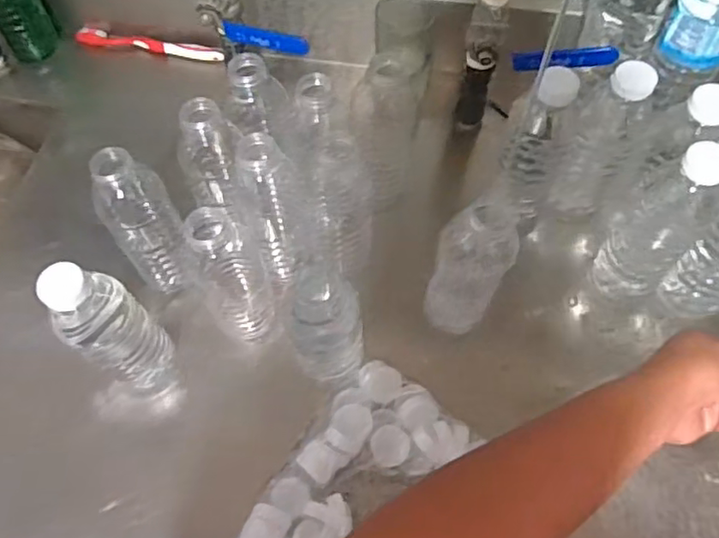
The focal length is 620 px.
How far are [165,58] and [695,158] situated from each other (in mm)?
577

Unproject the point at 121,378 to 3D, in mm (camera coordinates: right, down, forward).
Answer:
(-211, 97, 542)

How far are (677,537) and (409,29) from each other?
514mm

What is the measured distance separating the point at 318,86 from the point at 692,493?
435 millimetres

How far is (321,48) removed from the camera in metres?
0.712

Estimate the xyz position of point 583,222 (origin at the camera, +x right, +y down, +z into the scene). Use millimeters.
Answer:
(229, -48, 652)

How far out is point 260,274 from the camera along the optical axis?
0.561 meters

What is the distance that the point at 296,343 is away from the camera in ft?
1.919

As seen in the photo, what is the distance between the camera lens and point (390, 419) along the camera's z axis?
20.28 inches

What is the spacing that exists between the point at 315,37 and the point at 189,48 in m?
0.152

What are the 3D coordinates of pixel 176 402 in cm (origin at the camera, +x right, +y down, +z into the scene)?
(-16.5, 12.0, 55.5)

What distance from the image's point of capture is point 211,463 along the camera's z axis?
52.3 cm

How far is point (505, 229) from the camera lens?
0.438 metres

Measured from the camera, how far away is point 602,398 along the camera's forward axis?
0.389m

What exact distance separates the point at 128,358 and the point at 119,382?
8.4 centimetres

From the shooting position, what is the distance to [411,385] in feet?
1.716

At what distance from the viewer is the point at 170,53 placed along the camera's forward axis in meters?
0.721
